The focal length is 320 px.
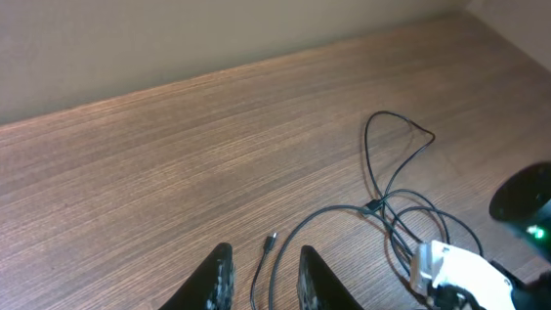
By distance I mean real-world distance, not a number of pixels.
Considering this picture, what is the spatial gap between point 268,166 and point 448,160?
305 mm

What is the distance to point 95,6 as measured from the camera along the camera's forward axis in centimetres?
35.3

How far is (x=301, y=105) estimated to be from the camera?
52.0cm

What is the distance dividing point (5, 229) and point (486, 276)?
0.467m

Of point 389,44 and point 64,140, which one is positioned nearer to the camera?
point 64,140

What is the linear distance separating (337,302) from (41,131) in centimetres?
46.3

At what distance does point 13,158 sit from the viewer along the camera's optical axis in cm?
37.1

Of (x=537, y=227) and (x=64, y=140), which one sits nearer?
(x=537, y=227)

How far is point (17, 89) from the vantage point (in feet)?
1.248

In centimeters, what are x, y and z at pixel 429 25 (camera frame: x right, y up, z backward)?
(37.1, 31.1, -76.0)

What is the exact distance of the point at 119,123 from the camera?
0.429m

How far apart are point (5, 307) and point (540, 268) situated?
63.8 cm

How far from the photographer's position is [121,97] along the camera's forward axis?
453mm

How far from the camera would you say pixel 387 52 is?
0.659 metres

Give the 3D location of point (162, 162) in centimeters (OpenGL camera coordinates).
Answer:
(-14.7, -1.0, -41.0)

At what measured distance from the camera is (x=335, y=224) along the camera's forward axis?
414 mm

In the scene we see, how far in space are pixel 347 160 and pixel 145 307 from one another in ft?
1.053

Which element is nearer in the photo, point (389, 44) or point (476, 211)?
point (476, 211)

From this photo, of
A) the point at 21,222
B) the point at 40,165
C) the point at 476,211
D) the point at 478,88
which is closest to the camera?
the point at 21,222

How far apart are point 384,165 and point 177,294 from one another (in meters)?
0.463

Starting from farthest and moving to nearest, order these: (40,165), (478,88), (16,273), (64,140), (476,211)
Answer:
(478,88), (476,211), (64,140), (40,165), (16,273)

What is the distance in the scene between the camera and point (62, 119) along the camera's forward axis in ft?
1.353

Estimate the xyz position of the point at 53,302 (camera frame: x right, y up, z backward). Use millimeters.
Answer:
(-216, -143, -303)
